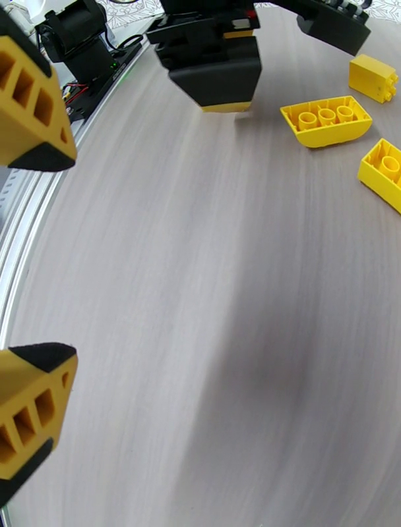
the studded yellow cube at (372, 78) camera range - 0.159 m.
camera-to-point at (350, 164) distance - 0.163 m.
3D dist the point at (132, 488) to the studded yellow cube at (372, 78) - 0.366 m.
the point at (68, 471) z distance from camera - 0.142 m.
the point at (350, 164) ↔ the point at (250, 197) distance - 0.078 m.
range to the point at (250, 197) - 0.177 m.
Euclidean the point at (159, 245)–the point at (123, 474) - 0.160 m.
